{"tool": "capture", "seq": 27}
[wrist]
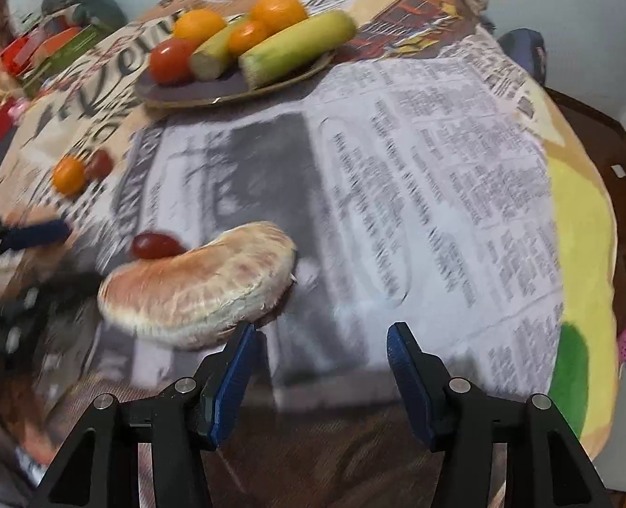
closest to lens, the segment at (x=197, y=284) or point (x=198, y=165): The segment at (x=197, y=284)
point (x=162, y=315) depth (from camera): 11.1 cm
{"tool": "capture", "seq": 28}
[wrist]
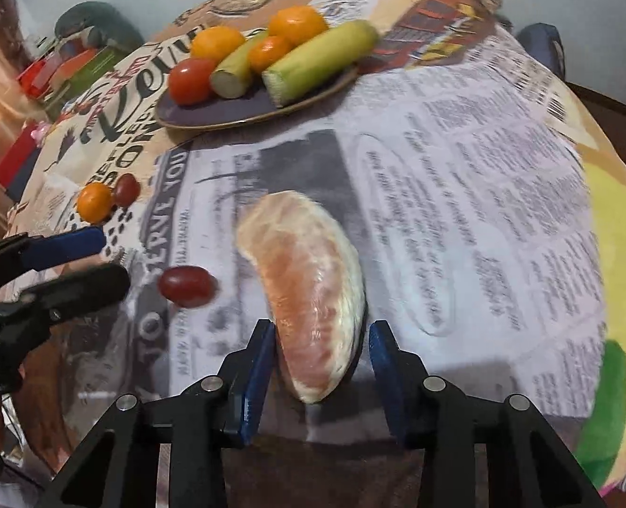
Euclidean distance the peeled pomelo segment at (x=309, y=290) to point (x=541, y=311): 10.9 cm
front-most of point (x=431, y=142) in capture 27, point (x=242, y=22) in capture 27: Point (x=431, y=142) in capture 27
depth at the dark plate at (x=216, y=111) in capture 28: 22.3 cm
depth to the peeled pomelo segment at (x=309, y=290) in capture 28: 11.5 cm
